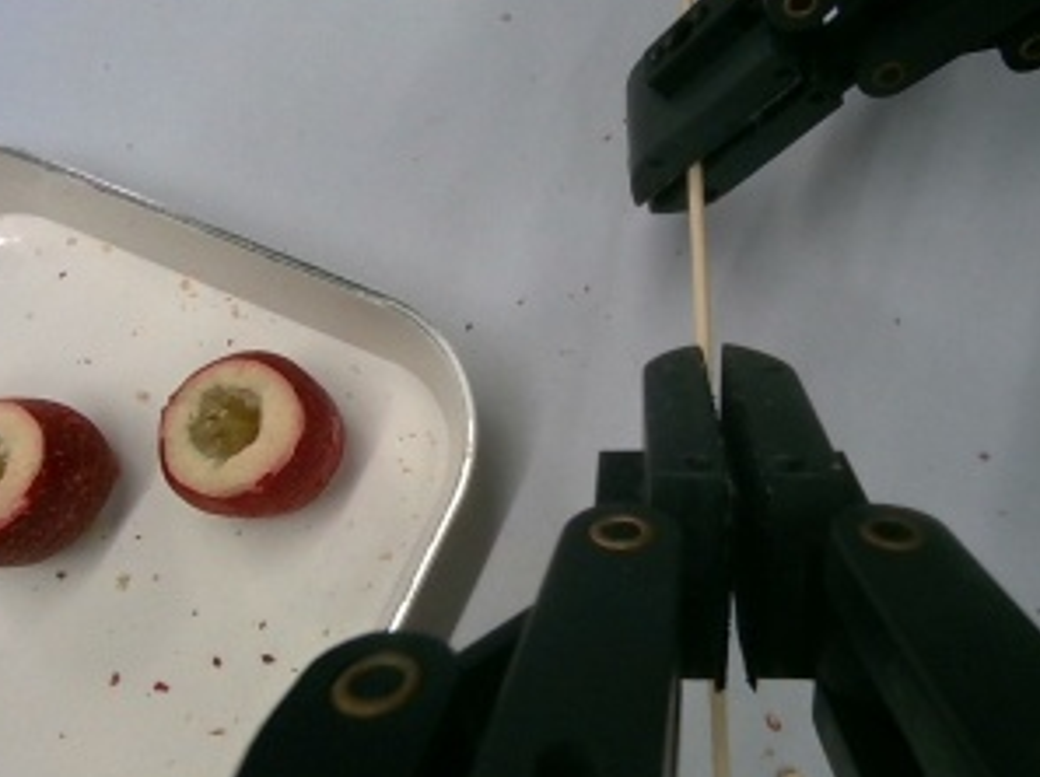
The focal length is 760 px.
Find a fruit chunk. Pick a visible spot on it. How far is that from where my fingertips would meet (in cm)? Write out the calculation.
Where the fingertips would meet: pixel (699, 418), depth ≈ 11.4 cm
Fruit chunk: pixel (8, 467), depth ≈ 13.5 cm
Ahead = object depth - fingertip depth = 13.5 - 11.4 = 2.1 cm
Right of the fingertips ≈ -12.1 cm
Down from the fingertips ≈ 1.0 cm
Straight-line distance = √(ahead² + right² + down²) = √(2.1² + (-12.1)² + 1.0²) = 12.3 cm
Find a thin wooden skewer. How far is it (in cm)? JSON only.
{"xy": [691, 173], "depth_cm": 13.6}
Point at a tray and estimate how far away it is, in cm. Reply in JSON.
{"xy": [96, 666], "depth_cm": 14.0}
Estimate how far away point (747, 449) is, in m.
0.081
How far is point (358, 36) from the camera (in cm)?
18.8
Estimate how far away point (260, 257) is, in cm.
14.9
